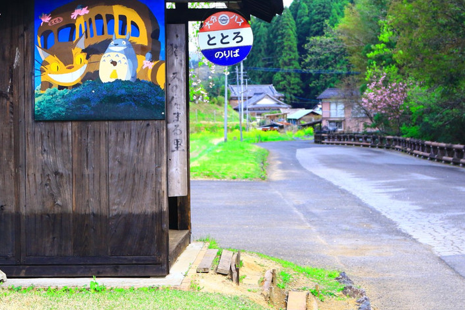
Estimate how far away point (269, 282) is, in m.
6.857
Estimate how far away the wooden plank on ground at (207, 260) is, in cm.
697.3
